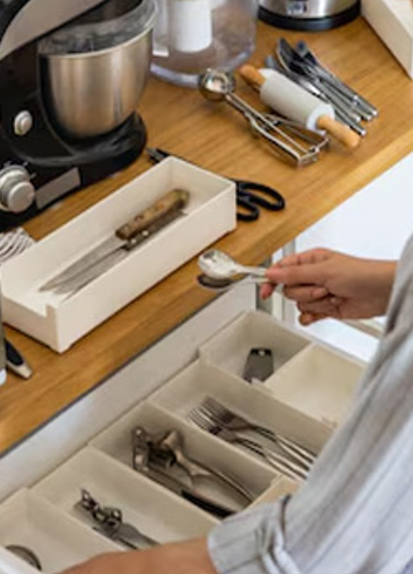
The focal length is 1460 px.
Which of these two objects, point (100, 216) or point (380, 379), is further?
point (100, 216)

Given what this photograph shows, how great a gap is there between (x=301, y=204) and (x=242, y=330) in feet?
0.50

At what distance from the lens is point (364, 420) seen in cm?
94

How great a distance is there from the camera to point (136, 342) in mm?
1415

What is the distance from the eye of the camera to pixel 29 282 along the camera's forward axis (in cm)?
149

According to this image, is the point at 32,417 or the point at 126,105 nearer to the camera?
the point at 32,417

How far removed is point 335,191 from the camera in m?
1.62

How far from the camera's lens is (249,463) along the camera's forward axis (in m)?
1.39

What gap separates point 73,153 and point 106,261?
15 centimetres

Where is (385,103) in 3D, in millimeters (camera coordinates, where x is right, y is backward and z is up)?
(220, -1783, 225)

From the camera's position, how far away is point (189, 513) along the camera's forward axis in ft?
4.44

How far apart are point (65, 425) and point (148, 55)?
0.44 m

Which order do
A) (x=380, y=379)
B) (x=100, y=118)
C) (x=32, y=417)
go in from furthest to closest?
(x=100, y=118) → (x=32, y=417) → (x=380, y=379)

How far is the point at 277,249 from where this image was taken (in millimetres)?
1565

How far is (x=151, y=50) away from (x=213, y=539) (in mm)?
849

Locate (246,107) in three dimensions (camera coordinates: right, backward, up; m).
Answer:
(0.05, -1.73, 0.21)

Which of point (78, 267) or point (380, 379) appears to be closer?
point (380, 379)

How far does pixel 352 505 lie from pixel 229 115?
2.87ft

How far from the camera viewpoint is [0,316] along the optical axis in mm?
1325

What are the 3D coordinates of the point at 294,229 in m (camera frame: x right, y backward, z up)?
(0.09, -1.57, 0.06)

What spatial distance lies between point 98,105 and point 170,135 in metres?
0.17

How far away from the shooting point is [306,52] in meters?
1.84

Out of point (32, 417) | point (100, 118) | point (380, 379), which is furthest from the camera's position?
point (100, 118)
